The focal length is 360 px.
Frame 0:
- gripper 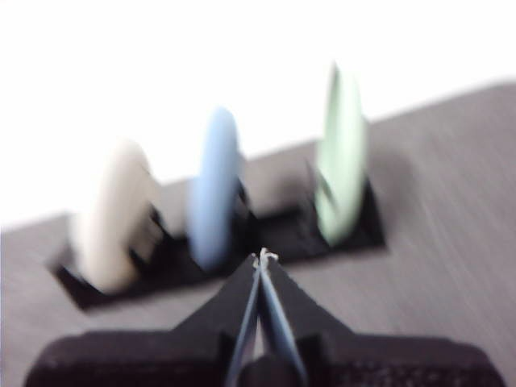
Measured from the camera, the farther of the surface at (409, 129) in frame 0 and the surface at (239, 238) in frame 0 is the surface at (409, 129) in frame 0.
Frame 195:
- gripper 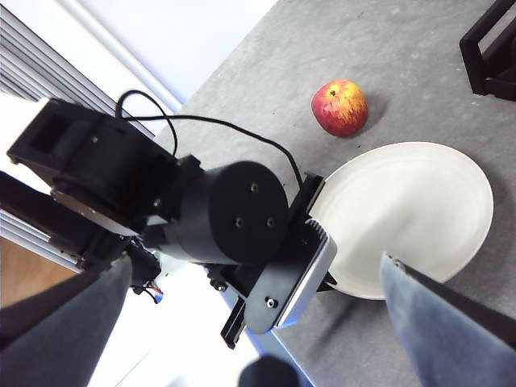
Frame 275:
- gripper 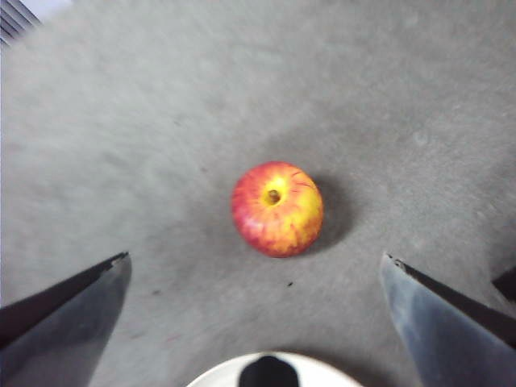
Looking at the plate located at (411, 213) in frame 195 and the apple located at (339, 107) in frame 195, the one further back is the apple.
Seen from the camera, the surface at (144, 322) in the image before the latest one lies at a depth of 54.6 centimetres.
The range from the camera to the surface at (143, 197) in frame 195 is 21.6 centimetres.
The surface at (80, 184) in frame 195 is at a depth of 19.7 centimetres.
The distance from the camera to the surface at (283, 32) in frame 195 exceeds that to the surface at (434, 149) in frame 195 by 41.6 centimetres.
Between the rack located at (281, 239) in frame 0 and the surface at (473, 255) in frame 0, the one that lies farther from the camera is the rack located at (281, 239) in frame 0.
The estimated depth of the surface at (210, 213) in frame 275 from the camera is 34.2 centimetres.
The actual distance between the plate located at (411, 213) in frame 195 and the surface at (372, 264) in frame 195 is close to 7.2 centimetres.
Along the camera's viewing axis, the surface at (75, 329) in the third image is 9.0 centimetres out.
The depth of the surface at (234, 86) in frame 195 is 81.3 centimetres.
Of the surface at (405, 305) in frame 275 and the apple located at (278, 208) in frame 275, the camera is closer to the surface at (405, 305) in frame 275.
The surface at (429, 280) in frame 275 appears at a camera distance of 10.1 centimetres.
